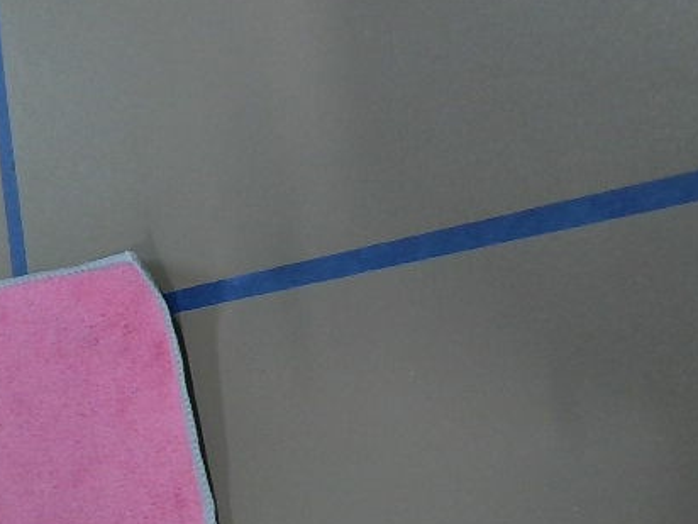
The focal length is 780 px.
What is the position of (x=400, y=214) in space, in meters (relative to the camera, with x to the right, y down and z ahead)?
(0.020, -0.018, 0.306)

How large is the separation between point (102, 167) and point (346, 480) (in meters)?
0.19

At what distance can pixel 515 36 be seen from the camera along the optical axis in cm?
29.1

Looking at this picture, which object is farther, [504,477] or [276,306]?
[276,306]

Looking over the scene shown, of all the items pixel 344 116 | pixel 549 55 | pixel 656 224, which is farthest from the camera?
pixel 344 116

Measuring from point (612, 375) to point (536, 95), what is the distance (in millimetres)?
104

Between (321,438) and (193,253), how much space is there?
3.93 inches

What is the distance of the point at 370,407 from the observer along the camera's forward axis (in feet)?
1.00

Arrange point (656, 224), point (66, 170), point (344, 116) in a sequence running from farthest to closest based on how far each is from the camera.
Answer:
point (66, 170) > point (344, 116) > point (656, 224)

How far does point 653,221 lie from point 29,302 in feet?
0.94

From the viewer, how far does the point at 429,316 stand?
0.30m

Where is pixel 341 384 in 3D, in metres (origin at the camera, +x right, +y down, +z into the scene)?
(-0.003, 0.049, 0.311)

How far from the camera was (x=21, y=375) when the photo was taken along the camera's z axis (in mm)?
383

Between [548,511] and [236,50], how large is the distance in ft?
0.75

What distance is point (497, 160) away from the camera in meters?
0.29

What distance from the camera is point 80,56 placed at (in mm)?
384

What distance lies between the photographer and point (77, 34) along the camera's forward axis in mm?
386

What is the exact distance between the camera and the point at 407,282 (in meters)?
0.30

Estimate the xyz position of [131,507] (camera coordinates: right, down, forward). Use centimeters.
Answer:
(-9.7, 11.0, 34.7)

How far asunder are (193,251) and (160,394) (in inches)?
2.56

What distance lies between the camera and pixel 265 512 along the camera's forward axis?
0.32 metres

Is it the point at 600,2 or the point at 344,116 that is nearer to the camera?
the point at 600,2
